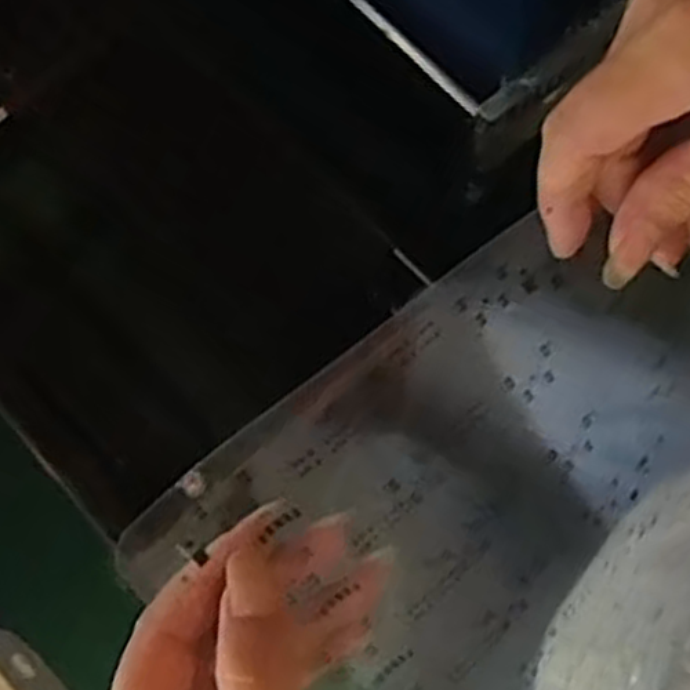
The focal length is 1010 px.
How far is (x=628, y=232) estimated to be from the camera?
0.978ft

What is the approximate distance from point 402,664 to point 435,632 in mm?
14

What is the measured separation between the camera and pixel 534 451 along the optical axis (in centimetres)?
66.9

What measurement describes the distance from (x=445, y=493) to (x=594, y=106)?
42.6 cm

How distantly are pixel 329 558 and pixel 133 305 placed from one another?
0.847m

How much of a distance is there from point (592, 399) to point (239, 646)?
413 mm

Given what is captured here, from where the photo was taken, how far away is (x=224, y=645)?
0.870ft

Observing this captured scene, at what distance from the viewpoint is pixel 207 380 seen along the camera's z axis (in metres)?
1.108

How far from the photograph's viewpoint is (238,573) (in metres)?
0.279

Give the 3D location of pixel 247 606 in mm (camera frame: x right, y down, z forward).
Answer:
(-26, 71, 273)

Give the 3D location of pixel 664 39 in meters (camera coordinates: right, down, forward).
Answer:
(0.083, -0.079, 0.260)

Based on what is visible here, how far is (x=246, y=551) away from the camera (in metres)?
0.284

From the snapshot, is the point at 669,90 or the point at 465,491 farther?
the point at 465,491

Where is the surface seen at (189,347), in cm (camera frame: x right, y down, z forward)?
(-16.8, 0.3, 111.2)

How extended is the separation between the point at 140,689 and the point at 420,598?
0.086m

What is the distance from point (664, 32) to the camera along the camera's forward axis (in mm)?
259

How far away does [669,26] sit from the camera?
0.259 metres

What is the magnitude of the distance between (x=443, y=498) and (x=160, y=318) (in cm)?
53.4

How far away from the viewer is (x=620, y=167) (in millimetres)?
302
